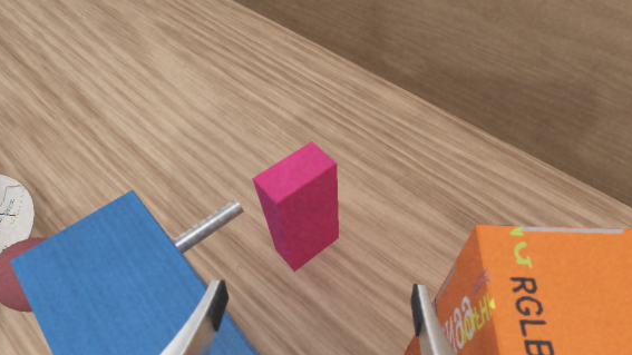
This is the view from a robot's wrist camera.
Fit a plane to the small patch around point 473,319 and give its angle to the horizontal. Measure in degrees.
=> 90°
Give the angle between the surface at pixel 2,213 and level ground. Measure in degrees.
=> 0°
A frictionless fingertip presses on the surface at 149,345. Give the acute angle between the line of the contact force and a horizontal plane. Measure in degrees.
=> 90°
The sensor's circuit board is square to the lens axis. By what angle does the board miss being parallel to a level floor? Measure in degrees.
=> 38°
